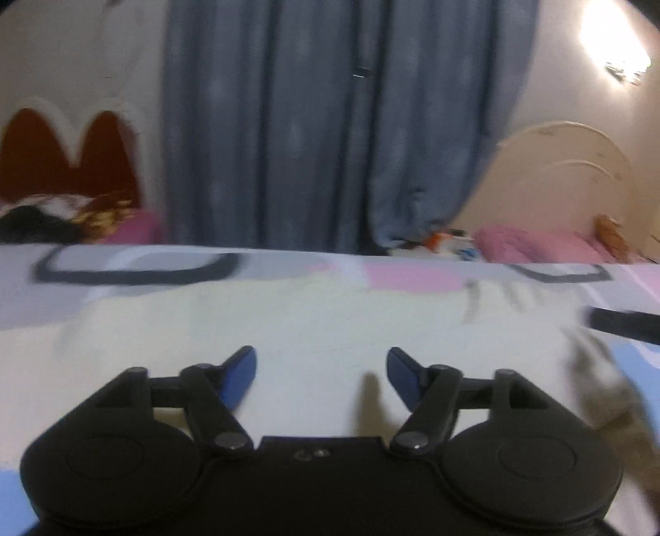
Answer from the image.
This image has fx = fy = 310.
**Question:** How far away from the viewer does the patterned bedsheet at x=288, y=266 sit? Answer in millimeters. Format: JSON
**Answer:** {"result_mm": 273}

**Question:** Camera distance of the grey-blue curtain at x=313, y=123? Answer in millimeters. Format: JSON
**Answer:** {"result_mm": 974}

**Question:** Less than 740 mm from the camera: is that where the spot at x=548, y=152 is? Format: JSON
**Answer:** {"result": false}

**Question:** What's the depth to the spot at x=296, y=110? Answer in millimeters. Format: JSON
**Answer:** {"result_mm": 932}

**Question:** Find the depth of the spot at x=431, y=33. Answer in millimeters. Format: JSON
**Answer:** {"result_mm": 762}

